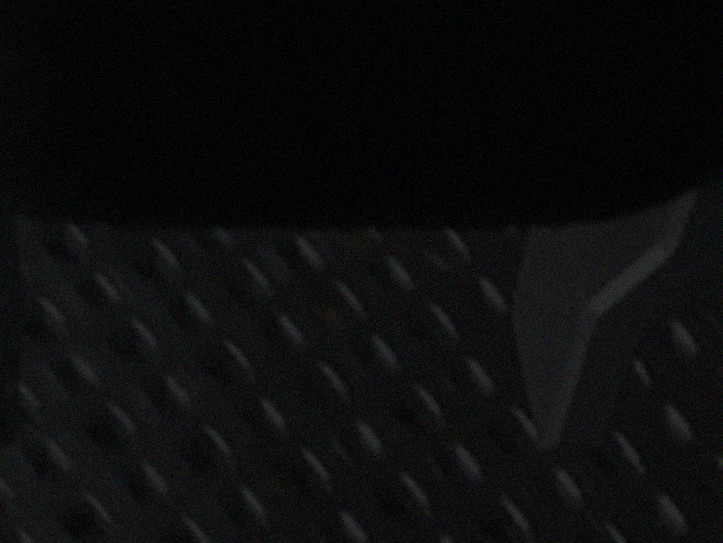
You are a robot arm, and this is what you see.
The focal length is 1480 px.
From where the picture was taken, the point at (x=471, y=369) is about 31.8 centimeters away.
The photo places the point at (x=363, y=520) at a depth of 29.6 centimeters.
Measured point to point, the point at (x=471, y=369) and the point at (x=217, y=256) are 5.9 centimeters apart.
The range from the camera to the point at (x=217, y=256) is 32.1 centimeters.
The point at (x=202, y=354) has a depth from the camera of 30.8 centimeters.
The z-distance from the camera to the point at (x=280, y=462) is 29.9 centimeters.
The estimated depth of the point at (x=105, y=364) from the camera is 30.4 centimeters.
